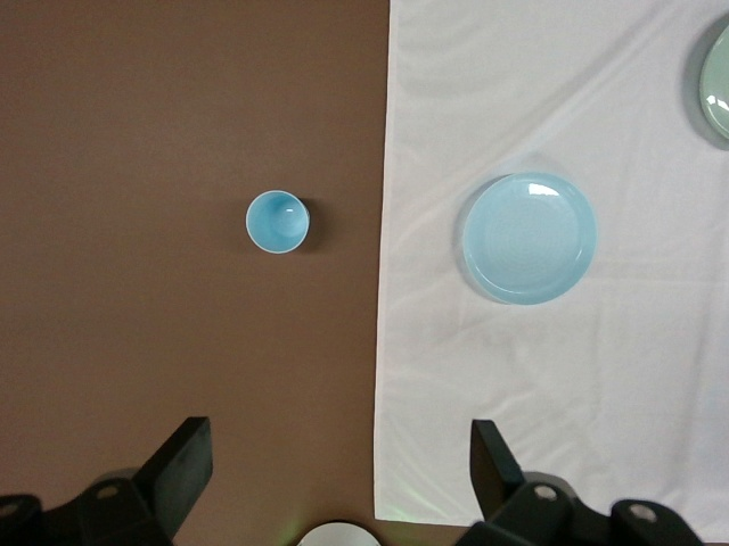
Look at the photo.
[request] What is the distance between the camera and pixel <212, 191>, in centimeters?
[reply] 61.3 cm.
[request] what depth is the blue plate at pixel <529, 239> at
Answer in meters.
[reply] 0.613 m.
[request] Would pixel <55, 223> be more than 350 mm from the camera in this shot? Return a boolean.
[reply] True
